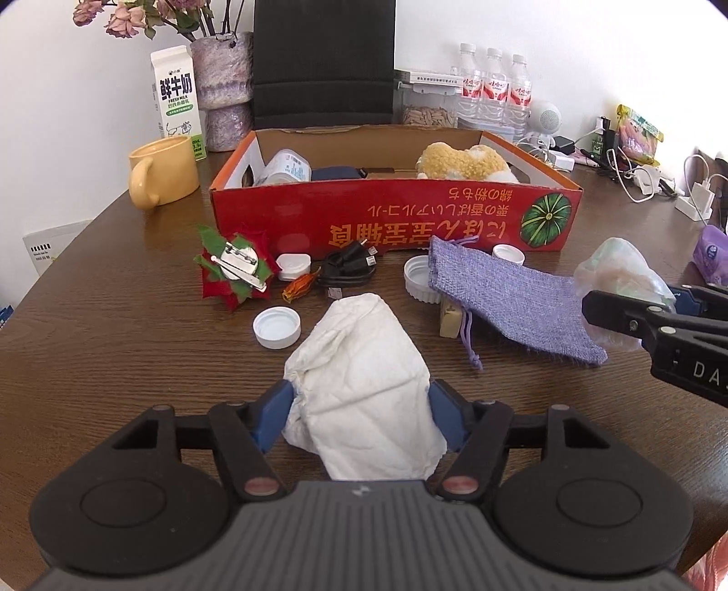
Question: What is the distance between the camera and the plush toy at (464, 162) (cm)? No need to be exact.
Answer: Approx. 31 centimetres

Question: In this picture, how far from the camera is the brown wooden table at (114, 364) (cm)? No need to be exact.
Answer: Approx. 19 centimetres

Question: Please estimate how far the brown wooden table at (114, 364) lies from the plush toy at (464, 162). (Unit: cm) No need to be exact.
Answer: Approx. 36 centimetres

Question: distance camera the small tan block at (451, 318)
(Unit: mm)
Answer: Approx. 203 millimetres

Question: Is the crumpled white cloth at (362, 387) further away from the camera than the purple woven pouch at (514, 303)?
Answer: No

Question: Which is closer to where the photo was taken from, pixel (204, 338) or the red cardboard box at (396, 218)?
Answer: Pixel (204, 338)

